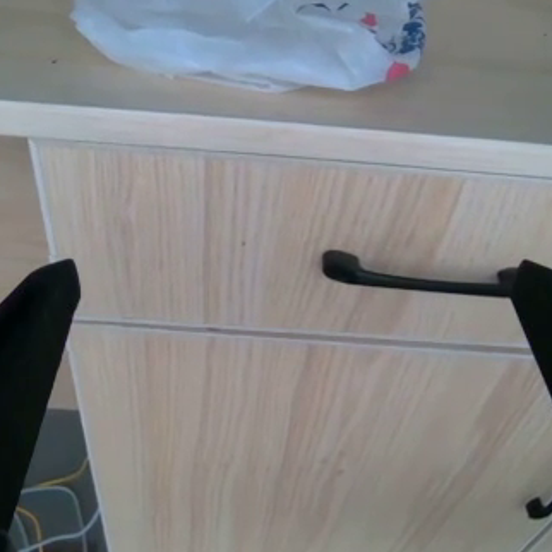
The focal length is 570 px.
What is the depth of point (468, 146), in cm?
26.9
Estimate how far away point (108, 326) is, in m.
0.358
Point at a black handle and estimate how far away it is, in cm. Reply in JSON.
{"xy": [345, 271], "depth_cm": 30.8}
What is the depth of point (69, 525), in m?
1.071
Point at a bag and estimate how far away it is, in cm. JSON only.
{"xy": [264, 35], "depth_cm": 27.7}
